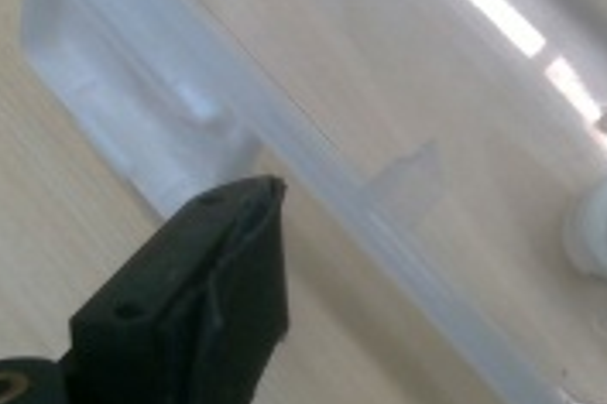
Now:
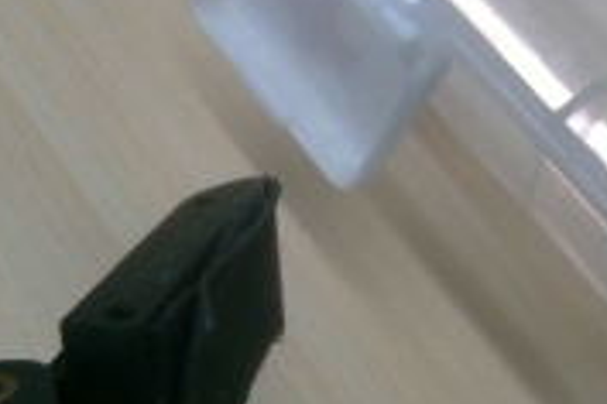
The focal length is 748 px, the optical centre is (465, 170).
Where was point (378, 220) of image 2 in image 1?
hidden
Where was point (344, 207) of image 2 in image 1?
hidden
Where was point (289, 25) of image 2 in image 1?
[123, 71]
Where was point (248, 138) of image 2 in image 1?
hidden
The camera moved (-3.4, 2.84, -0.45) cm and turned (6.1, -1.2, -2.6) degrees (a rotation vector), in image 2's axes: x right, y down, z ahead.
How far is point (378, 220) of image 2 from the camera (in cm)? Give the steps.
Match in image 1: hidden, so can't triangulate
Estimated depth ≈ 23.5 cm
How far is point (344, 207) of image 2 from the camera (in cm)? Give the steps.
Match in image 1: hidden, so can't triangulate
Estimated depth ≈ 23.6 cm
